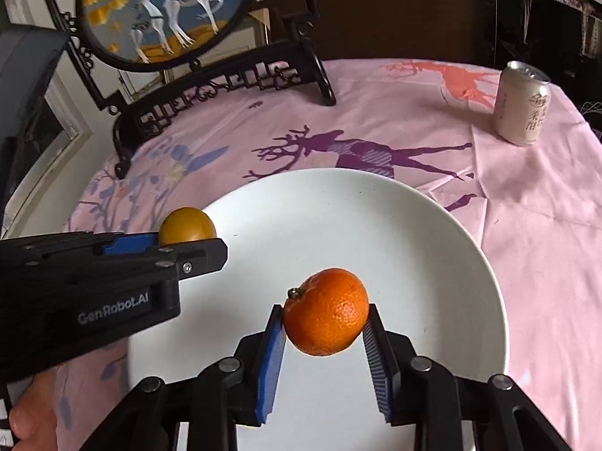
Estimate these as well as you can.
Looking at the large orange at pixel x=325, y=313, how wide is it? I'd estimate 1.4 in.
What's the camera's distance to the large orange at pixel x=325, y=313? The depth is 3.9 in.
